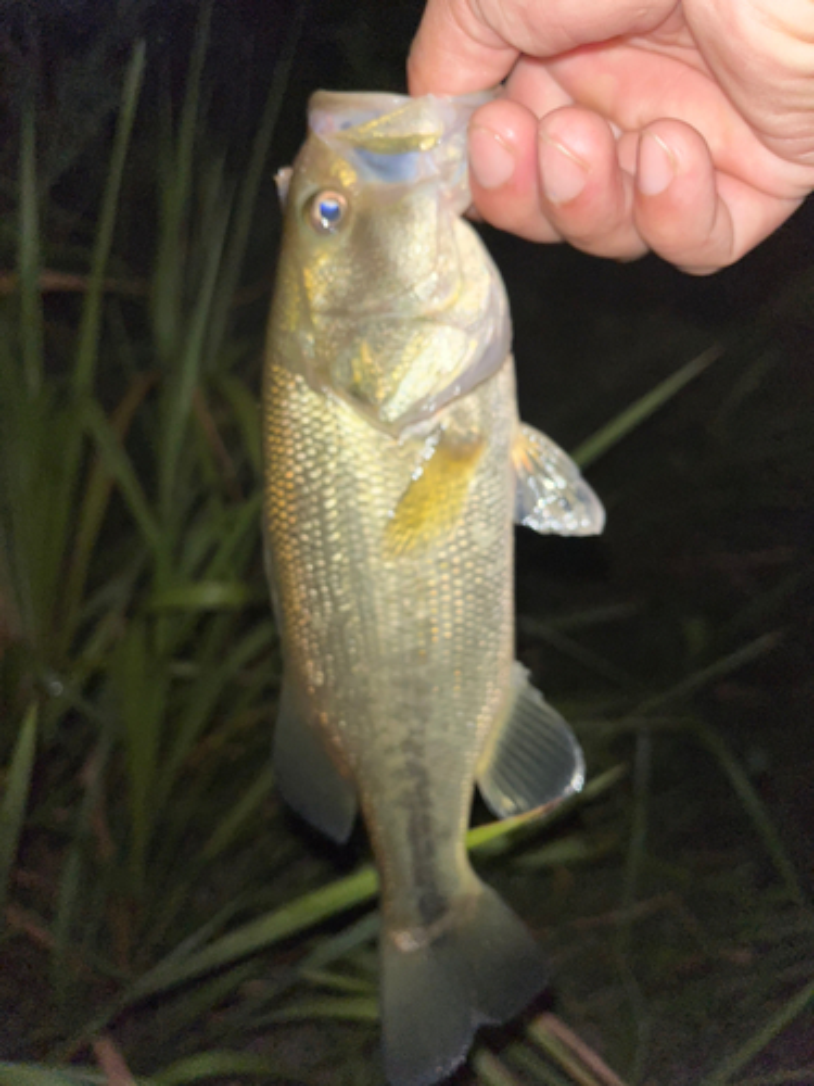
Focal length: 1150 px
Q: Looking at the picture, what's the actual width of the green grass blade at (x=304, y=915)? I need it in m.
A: 0.008
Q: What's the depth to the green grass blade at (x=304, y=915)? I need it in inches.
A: 13.1
